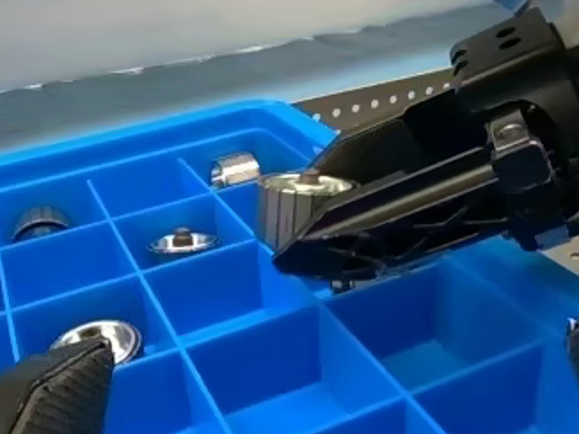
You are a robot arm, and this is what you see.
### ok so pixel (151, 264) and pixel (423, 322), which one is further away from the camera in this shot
pixel (151, 264)

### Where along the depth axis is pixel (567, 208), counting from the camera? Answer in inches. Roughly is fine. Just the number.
7

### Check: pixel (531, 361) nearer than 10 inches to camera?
yes

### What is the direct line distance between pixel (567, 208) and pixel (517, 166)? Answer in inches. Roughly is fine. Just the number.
1

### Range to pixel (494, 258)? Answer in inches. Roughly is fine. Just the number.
9

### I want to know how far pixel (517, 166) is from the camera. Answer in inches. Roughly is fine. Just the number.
7

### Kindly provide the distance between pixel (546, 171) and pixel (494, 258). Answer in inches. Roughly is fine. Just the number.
3

